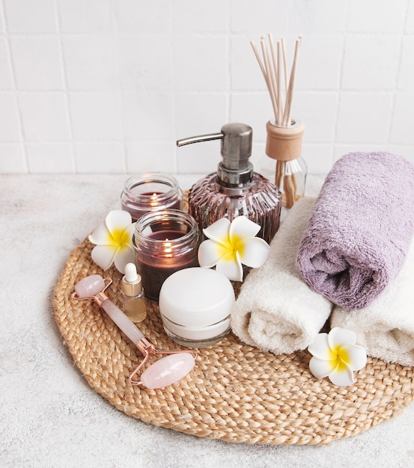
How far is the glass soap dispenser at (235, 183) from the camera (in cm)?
87.7
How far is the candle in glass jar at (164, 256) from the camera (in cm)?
86.0
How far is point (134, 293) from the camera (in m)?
0.83
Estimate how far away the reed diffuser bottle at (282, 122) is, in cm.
98.6
